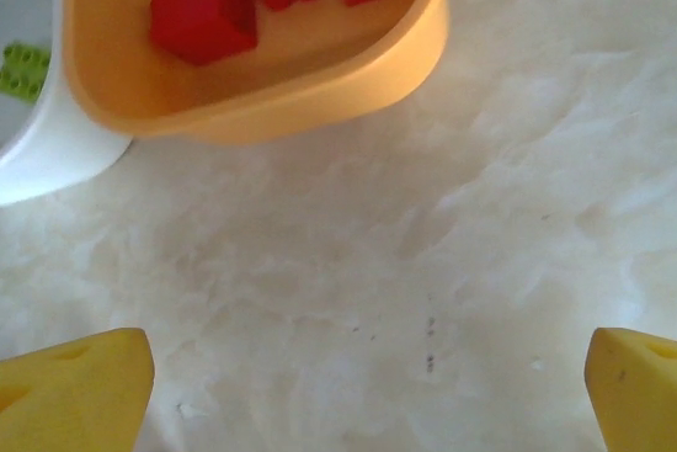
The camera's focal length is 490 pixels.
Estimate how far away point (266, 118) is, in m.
0.193
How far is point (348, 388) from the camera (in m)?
0.198
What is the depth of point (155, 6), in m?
0.230
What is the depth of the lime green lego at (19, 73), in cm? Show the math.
Real span ≈ 3.0 cm
Opposite edges: (12, 97), (30, 45)
Span in pixels = √((30 − 12)² + (97 − 45)²) = 55 px
Distance from the camera = focal length × real span / span in pixels = 490 × 3.0 / 55 = 26.7 cm
